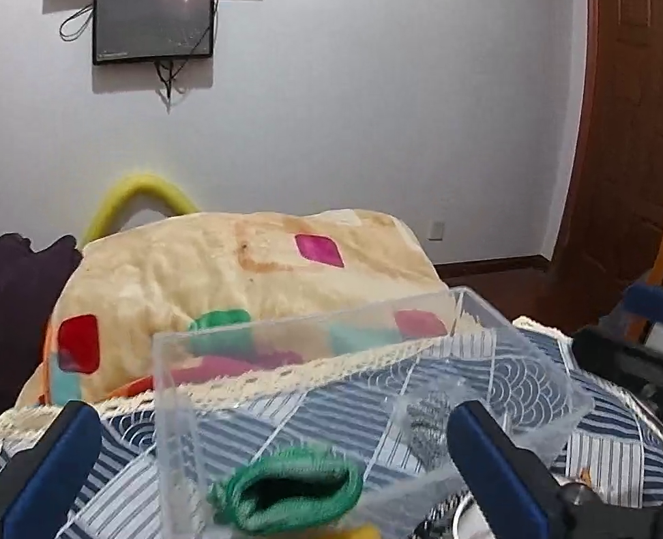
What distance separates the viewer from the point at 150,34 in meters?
1.082

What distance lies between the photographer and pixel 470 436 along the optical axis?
3.82 inches

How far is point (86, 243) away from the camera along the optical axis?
1.345 meters

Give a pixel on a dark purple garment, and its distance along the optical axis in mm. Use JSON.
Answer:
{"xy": [2, 323], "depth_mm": 496}

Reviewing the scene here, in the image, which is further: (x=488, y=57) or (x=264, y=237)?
(x=488, y=57)

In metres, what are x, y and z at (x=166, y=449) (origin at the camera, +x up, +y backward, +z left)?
(-0.088, -0.180, 0.079)

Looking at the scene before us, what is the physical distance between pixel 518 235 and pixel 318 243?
1.796m

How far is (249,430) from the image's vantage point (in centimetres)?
28.6

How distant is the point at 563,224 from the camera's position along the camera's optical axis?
7.104 ft

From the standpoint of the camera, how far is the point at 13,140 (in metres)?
1.085

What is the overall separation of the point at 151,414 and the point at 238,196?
1.306 meters

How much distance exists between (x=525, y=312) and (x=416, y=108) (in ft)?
3.569

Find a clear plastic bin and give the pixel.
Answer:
[533, 411]

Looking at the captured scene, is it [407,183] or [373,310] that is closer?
[373,310]

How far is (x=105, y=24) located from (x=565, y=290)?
8.214 feet

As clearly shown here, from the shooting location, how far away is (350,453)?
0.894ft

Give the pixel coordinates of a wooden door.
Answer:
[629,117]

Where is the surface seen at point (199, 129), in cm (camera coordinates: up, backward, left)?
(49.5, -135.5, 44.8)

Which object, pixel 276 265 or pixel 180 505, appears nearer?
pixel 180 505

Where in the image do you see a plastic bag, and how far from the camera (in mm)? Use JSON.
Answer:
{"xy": [424, 432], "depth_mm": 291}

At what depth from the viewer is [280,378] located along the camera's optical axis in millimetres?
321

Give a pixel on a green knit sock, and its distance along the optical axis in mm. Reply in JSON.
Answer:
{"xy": [288, 494], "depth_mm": 156}
